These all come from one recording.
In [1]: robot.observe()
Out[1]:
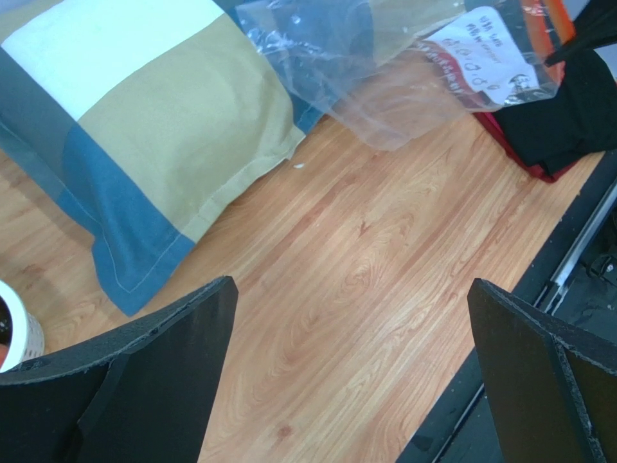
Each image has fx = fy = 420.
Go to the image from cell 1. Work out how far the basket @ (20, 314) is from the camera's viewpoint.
42.1 cm
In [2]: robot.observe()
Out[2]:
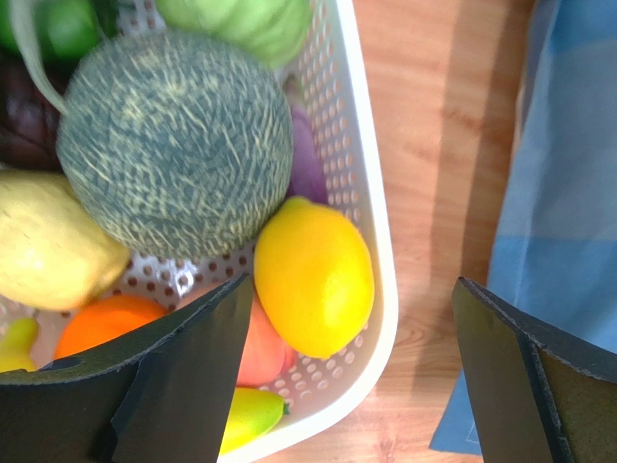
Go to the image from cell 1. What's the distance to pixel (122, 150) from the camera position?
44.4 cm
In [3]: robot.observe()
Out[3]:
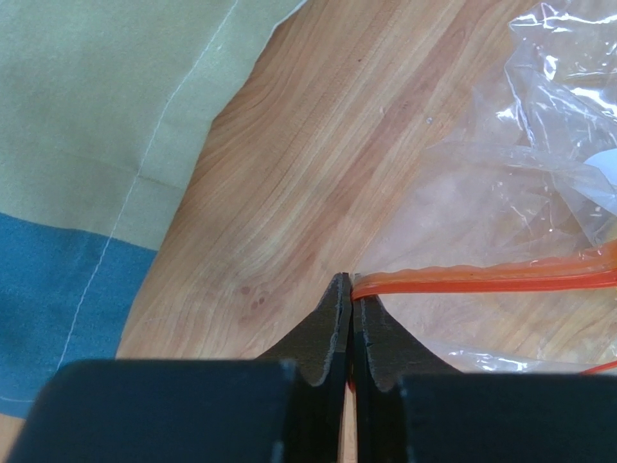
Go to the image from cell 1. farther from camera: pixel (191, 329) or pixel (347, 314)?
Pixel (347, 314)
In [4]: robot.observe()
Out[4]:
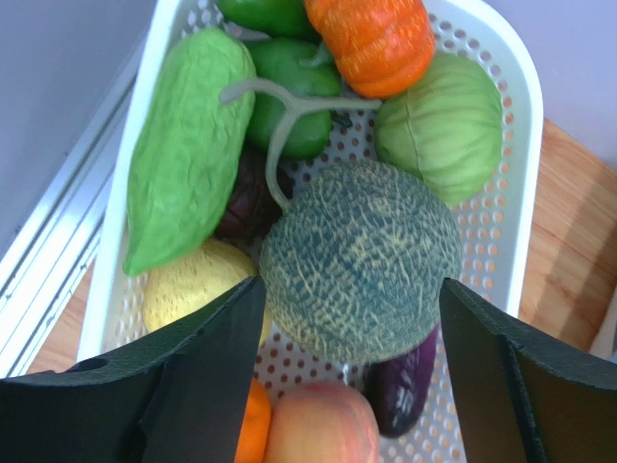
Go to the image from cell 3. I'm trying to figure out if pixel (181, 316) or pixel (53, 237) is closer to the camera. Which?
Pixel (53, 237)
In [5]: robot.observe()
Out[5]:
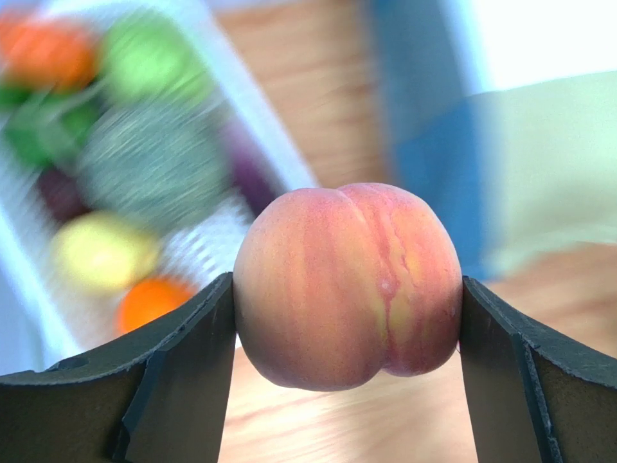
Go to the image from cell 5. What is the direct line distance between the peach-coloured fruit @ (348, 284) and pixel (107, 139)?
31.9 cm
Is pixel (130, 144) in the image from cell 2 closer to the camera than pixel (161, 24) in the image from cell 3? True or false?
False
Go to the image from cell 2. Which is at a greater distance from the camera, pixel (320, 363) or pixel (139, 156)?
Pixel (320, 363)
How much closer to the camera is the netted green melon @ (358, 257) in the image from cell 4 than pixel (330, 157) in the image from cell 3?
3.8 cm
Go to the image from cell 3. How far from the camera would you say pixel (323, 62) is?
22.9 cm
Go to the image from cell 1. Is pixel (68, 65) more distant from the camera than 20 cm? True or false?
True
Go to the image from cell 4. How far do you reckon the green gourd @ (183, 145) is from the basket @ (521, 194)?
20.7 cm
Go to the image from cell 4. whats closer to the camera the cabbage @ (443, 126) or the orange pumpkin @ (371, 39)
The orange pumpkin
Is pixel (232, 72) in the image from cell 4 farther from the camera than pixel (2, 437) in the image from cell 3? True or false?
False
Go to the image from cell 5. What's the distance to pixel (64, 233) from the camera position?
40.8 cm
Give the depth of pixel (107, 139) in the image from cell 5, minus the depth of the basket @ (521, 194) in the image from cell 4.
10.4 cm
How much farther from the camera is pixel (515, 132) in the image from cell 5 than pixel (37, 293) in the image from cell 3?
16.2 cm
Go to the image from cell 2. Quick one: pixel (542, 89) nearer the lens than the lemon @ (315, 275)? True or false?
False
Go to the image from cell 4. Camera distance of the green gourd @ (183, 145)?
20.1 cm
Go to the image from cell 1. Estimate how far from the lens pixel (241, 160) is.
50.2 cm
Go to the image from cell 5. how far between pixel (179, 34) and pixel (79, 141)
14.4 cm
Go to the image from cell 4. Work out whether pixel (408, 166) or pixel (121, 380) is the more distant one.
Pixel (408, 166)
